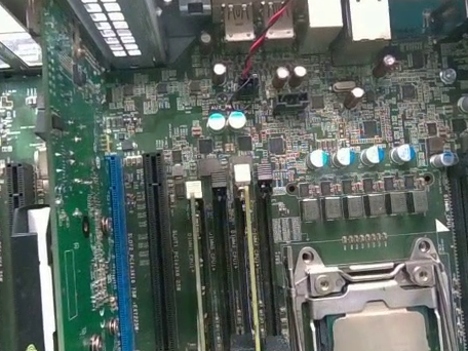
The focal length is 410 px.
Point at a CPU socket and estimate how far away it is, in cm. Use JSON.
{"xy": [378, 340], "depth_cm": 18.3}
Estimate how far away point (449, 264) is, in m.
0.193
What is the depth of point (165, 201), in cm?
18.4
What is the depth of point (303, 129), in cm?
19.4
